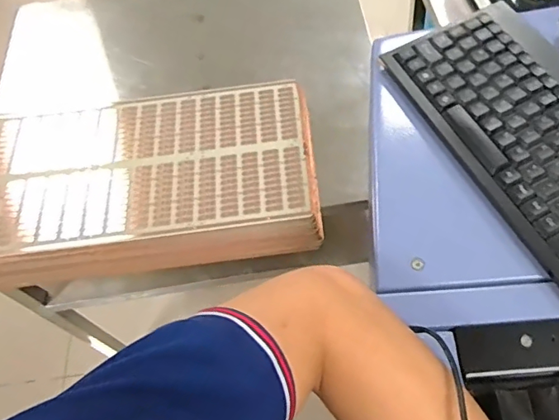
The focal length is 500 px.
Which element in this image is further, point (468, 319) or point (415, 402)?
point (468, 319)

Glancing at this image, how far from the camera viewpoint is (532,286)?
36.4 centimetres

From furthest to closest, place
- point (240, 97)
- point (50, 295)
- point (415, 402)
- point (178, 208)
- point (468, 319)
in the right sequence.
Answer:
point (50, 295) > point (240, 97) > point (178, 208) > point (468, 319) > point (415, 402)

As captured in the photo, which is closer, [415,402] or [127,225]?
[415,402]

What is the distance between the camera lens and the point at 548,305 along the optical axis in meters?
0.35

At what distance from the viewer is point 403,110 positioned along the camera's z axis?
1.448ft

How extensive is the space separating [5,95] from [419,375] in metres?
1.04

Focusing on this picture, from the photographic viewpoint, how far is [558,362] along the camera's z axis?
0.33 m

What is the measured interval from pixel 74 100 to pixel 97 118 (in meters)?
0.42

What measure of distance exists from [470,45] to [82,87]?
96.3cm

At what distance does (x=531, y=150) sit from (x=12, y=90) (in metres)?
1.03

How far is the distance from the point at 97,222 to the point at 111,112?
0.20 m

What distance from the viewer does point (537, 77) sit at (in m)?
0.43

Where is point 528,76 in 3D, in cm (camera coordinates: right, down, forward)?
(23.0, -12.3, 43.4)

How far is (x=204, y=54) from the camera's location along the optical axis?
959 millimetres

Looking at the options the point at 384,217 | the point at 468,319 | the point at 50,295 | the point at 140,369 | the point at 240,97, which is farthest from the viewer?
the point at 50,295

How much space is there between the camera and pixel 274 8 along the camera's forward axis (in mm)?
1015

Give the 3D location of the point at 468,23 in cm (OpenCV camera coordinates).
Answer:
(19.0, -18.6, 47.6)

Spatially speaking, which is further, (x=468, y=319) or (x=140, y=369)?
(x=468, y=319)

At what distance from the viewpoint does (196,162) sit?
2.411 feet

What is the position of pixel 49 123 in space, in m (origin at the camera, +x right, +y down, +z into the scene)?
(-0.349, -0.134, 0.810)

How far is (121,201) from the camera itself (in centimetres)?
71.7

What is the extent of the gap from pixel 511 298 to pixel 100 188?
1.887 feet
